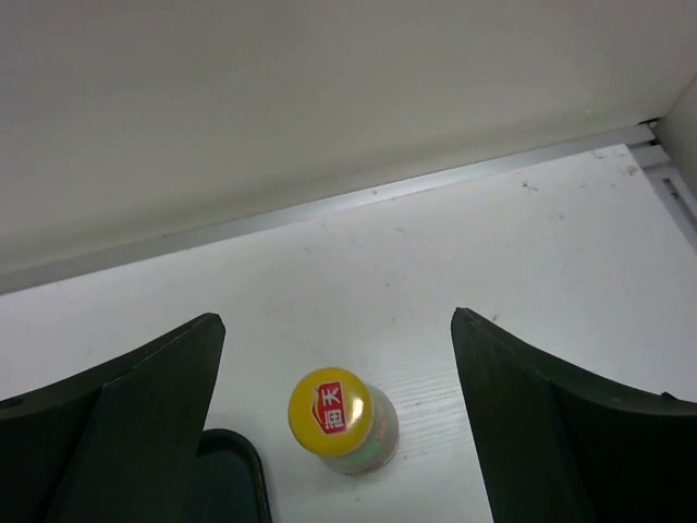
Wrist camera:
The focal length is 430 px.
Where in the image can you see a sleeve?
I don't see a sleeve.
Range to the black tray (millimetres)? Roughly is fine. Answer in a sentence.
The black tray is at a depth of 329 millimetres.
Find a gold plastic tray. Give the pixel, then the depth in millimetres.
The camera can't see the gold plastic tray from here.
Tell me if the point at (343, 69) is nearer to the camera than 700 millimetres. Yes or no?
yes
I'd like the distance from the camera to the point at (97, 357). Answer in millimetres. Roughly is fine. Answer in a sentence.
In camera coordinates, the point at (97, 357) has a depth of 382 millimetres.
